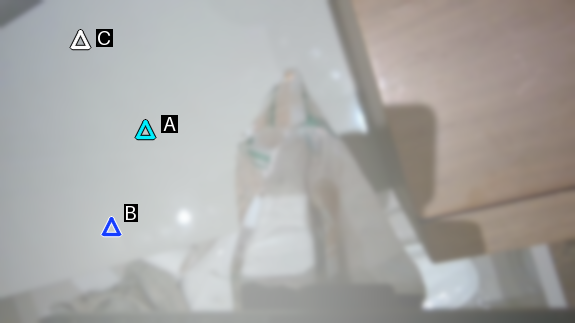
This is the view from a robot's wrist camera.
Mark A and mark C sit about 140 mm from each other.
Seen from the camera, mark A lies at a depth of 324 mm.
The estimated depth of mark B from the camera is 346 mm.
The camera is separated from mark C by 339 mm.
